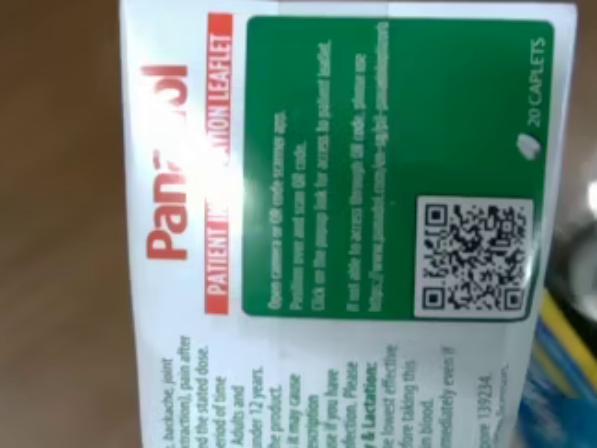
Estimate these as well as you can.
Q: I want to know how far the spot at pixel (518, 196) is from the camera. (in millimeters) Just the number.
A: 66
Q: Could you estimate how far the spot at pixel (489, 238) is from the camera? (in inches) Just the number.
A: 2.6
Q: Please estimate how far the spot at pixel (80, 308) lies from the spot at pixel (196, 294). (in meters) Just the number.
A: 0.270
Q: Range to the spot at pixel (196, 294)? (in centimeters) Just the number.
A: 7.0
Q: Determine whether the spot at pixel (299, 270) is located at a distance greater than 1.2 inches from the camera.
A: Yes.
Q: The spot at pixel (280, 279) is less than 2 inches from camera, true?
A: No.
